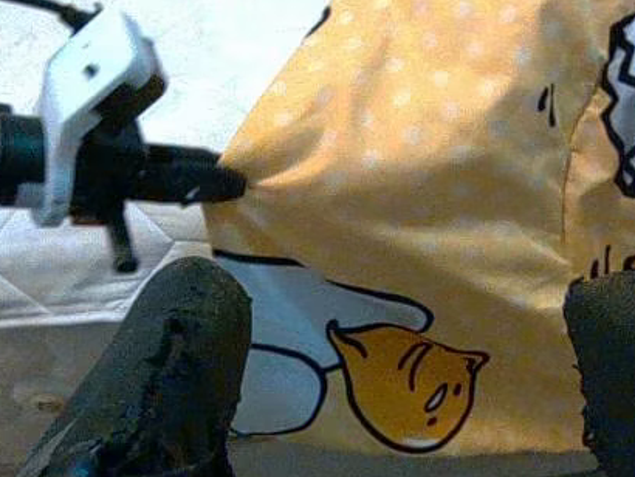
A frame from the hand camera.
the spot at <545, 82> depth value: 37.5 cm
line length the spot at <532, 31> to the spot at <545, 82>: 3.2 cm
the spot at <532, 31> camera depth: 37.3 cm
Distance (the spot at <267, 414>, the spot at <231, 330>): 43.4 cm
the spot at <612, 183> distance from lens: 39.2 cm
lens-to-spot at <267, 414> distance: 50.5 cm
Distance (the spot at <612, 183>, the spot at <501, 443>): 27.4 cm
the spot at <16, 141> depth value: 29.4 cm
